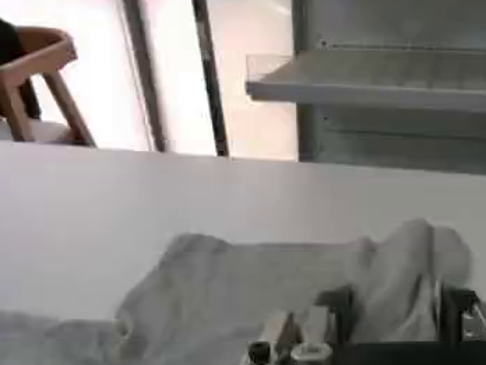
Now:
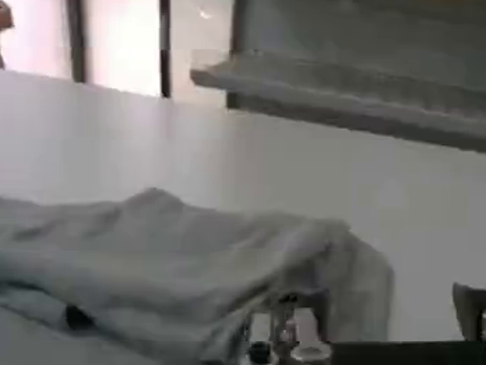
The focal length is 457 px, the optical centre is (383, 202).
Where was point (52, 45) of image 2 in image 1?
[121, 69]
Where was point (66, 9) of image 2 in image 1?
[127, 29]
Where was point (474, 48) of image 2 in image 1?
out of view
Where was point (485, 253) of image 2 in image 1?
out of view
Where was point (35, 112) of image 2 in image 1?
out of view
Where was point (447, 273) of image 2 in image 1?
out of view
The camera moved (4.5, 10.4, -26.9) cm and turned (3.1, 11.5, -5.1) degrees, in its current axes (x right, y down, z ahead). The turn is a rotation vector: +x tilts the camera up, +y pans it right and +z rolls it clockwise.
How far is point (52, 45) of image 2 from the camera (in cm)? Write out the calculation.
In image 1: (121, 69)
Lens distortion: too large to triangulate
Estimated depth ≈ 172.7 cm
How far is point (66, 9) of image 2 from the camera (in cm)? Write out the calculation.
In image 1: (127, 29)
Lens distortion: too large to triangulate
Estimated depth ≈ 164.7 cm
